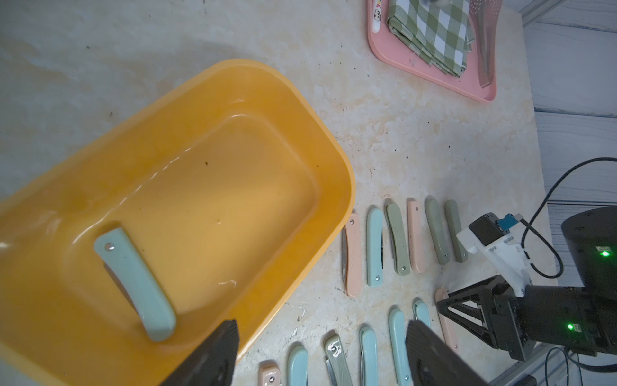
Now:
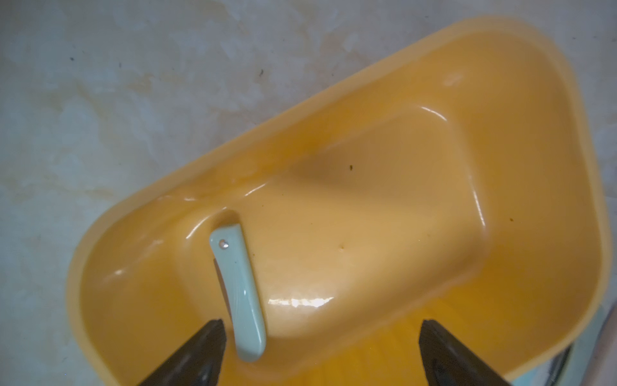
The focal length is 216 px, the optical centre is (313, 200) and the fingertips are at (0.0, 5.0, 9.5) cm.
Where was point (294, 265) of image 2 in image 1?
[182, 247]
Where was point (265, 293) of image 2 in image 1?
[163, 278]
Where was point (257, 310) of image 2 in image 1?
[160, 294]
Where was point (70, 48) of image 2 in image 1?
out of view
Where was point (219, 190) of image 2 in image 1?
[92, 203]
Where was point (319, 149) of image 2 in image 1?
[175, 155]
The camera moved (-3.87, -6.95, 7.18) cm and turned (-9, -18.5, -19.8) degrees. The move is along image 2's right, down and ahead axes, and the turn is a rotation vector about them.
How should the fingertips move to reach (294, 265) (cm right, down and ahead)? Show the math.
Same point in image 1: (182, 247)
Lens distortion: small
Without the rotation = (182, 247) rotated by (9, 18.5, 19.8) degrees = (262, 179)
Disparity in y = 179 - 265 = -86 px
Pixels from centre = 179 - 200 = -21 px
Depth = (focal length · move down - pixels from centre · move ahead) / disparity = (216 · (-6.95) - (-21) · 7.18) / (-86) = (-1501.2 - (-150.78)) / (-86) = -1350.42 / (-86) = 15.7 cm
Right of the camera ≈ -1.4 cm
Down from the camera ≈ 4.4 cm
From the fingertips = (right, down, depth) - fingertips = (-1.4, 4.4, 15.7) - (0.0, 5.0, 9.5) = (-1.4, -0.6, 6.2) cm
Between the fingers? no
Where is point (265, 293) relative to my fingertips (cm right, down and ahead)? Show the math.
Same point in image 1: (163, 278)
Lens distortion: small
Without the rotation = (163, 278) rotated by (9, 18.5, 19.8) degrees = (243, 199)
Disparity in y = 199 - 293 = -94 px
Pixels from centre = 199 - 200 = -1 px
Depth = (focal length · move down - pixels from centre · move ahead) / disparity = (216 · (-6.95) - (-1) · 7.18) / (-94) = (-1501.2 - (-7.18)) / (-94) = -1494.02 / (-94) = 15.9 cm
Right of the camera ≈ -3.5 cm
Down from the camera ≈ 6.4 cm
From the fingertips = (right, down, depth) - fingertips = (-3.5, 6.4, 15.9) - (0.0, 5.0, 9.5) = (-3.5, 1.4, 6.4) cm
Between the fingers? no
